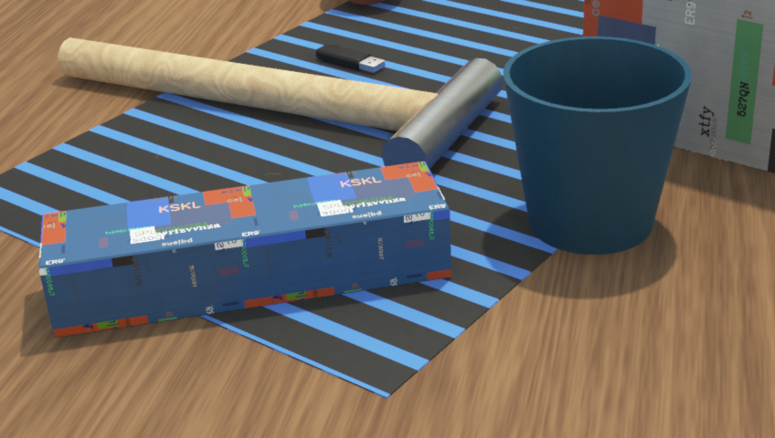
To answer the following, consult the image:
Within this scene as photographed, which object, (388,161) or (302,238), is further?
(388,161)

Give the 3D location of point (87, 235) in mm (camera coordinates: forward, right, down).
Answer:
(561, -134, 8)

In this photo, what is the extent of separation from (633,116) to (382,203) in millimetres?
119

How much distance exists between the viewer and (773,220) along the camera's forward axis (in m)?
0.619

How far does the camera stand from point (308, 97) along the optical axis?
28.60 inches

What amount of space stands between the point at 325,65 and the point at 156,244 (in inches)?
11.34

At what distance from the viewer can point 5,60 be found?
2.774ft

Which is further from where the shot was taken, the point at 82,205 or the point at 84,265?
the point at 82,205

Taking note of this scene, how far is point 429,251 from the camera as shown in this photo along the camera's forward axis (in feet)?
1.893

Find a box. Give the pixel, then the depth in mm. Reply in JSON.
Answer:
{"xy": [242, 247], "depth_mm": 556}

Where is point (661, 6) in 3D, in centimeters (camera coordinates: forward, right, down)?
(65.6, 14.3, -11.1)

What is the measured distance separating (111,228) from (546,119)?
0.660 feet

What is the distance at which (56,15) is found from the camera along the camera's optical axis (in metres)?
0.915

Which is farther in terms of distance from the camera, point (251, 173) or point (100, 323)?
point (251, 173)

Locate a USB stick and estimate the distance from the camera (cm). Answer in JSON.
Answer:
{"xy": [349, 58], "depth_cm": 79.9}

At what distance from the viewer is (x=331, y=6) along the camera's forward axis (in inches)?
35.60

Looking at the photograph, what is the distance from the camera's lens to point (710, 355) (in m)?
0.528

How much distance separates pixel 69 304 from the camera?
552 millimetres

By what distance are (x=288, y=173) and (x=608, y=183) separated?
19.1 cm
